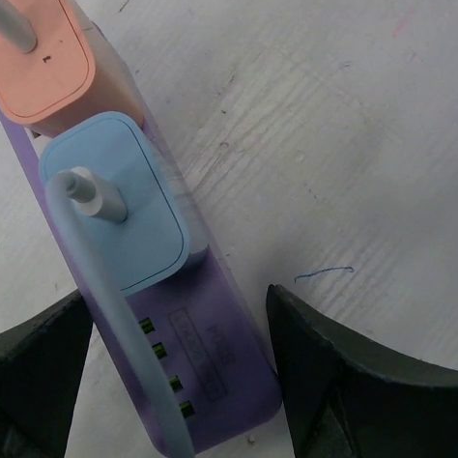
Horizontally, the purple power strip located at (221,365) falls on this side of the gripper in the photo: right
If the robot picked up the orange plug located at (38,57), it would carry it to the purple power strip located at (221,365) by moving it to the right in the frame.
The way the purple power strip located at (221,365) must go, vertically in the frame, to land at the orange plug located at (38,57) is up.
